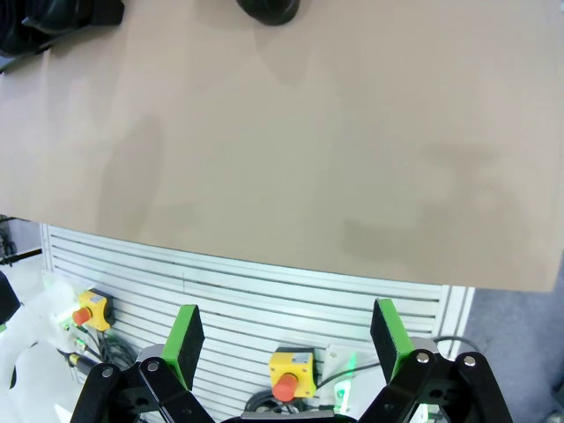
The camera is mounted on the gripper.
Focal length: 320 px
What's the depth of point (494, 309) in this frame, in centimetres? approx. 114.0cm
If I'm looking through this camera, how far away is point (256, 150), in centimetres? approx. 38.2cm
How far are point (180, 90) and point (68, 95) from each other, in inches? approx. 10.3in
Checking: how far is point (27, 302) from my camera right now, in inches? approx. 23.4in
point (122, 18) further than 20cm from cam yes
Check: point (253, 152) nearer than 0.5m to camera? yes
